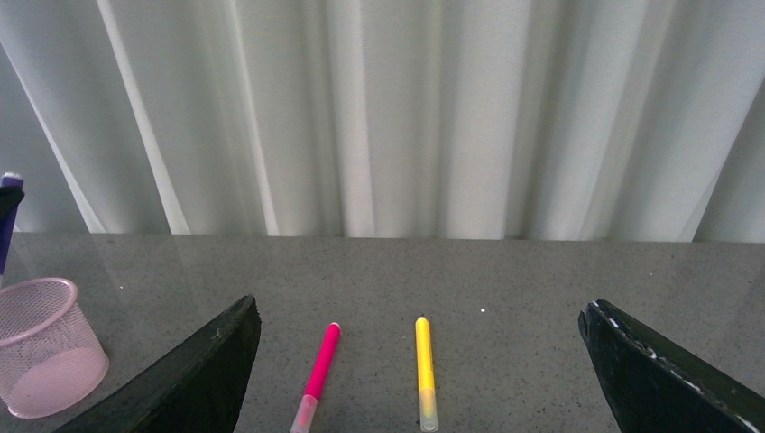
Prompt: Tell me the horizontal and vertical moves to align the end effector with the pink pen. [centimeters] Round it.
Response: 8 to the left; 26 down

Prompt: how far do I still have to push forward to be even with the pink pen
[centimeters] Round it. Leave out the unit.
Response: 15

